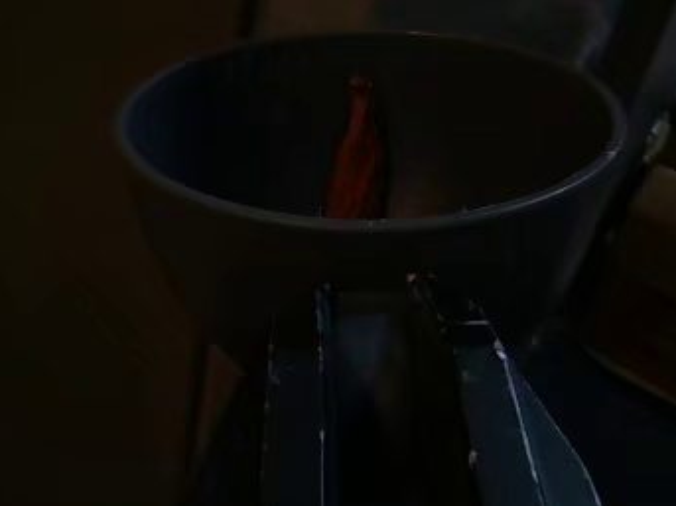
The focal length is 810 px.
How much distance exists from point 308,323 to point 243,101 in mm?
92

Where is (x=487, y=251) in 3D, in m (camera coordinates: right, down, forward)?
(0.020, 0.000, 0.109)

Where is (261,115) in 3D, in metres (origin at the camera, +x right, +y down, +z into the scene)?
(-0.017, -0.031, 0.177)

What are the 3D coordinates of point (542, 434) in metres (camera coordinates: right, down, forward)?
(0.019, 0.017, 0.075)

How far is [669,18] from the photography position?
3.054ft

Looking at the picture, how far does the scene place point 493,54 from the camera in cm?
17.0

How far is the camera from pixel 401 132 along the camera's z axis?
18.2 cm

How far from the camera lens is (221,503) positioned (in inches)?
2.85

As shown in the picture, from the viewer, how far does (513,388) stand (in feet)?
0.260

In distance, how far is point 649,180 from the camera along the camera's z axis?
117.3 cm

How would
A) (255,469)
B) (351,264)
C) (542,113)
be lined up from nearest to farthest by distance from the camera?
(255,469), (351,264), (542,113)

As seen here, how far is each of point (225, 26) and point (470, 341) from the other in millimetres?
281

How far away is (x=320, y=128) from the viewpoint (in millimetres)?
182

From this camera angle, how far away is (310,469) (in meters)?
0.071

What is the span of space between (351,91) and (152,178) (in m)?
0.073

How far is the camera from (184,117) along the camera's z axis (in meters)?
0.162

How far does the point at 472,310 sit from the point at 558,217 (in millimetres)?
28

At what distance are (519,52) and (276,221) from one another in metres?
0.087

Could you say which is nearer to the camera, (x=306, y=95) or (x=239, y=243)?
(x=239, y=243)

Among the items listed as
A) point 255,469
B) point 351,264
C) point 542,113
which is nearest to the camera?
point 255,469

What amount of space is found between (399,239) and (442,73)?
8.3 centimetres

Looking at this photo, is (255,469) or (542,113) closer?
(255,469)

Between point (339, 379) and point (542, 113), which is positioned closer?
point (339, 379)
